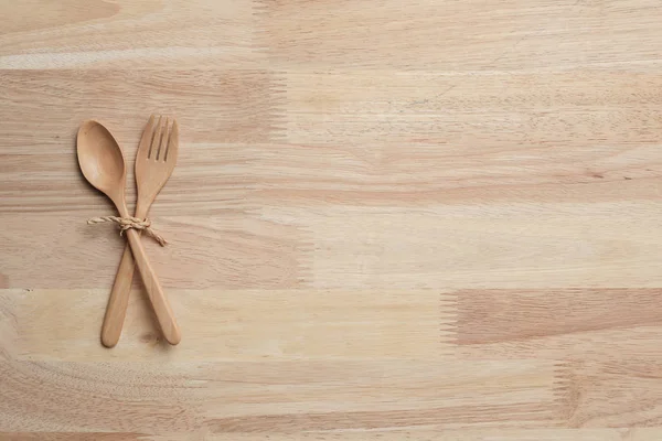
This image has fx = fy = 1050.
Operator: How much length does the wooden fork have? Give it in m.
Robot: 0.171
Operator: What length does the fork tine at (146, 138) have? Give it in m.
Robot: 0.032
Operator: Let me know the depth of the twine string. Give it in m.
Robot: 0.759
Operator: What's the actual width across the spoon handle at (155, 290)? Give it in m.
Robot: 0.011
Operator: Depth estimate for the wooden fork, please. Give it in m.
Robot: 0.767
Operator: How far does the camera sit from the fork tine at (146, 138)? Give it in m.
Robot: 0.771
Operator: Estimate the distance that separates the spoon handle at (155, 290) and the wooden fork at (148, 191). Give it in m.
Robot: 0.072
